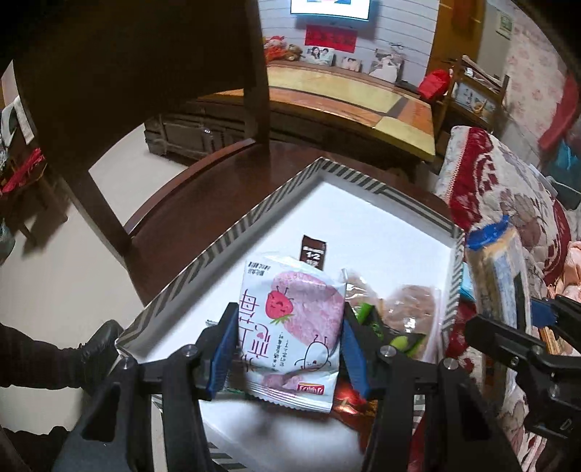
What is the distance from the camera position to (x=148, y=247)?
0.24m

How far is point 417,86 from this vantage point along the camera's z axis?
3.914 ft

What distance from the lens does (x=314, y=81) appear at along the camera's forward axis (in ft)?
2.42

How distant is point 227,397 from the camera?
0.476ft

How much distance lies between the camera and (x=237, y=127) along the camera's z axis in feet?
2.27

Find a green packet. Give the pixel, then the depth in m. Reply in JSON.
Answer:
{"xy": [399, 341], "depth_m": 0.122}

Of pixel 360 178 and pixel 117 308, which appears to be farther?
pixel 117 308

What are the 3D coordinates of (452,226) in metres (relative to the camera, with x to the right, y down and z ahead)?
(0.211, -0.031, 0.228)

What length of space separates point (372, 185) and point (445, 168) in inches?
16.02

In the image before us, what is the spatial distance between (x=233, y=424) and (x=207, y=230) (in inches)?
8.29

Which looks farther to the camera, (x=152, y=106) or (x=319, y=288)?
(x=152, y=106)

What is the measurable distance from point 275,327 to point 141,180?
1278 millimetres

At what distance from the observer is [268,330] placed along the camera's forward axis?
0.331ft

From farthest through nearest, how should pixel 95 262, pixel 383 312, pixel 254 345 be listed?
pixel 95 262, pixel 383 312, pixel 254 345

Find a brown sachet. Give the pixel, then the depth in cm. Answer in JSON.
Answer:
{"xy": [314, 252], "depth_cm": 22.7}

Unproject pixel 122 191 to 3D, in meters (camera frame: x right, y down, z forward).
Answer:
(-0.913, -0.326, 0.953)

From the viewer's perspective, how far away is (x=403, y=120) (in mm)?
524

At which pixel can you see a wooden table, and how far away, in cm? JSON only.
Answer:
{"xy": [345, 102], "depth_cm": 55.5}

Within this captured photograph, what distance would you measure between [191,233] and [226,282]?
88 millimetres

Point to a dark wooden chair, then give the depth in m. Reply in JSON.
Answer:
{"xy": [203, 182], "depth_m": 0.314}

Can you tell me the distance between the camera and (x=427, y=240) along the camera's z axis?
0.25 metres
